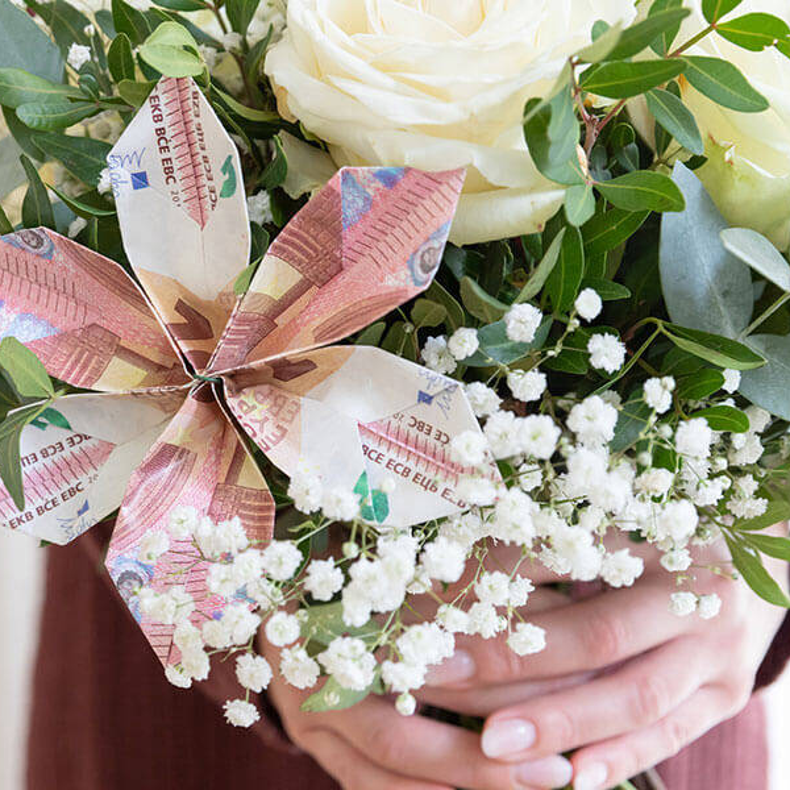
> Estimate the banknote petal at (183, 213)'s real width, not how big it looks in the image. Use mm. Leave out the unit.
28
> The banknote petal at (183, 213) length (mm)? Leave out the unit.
66
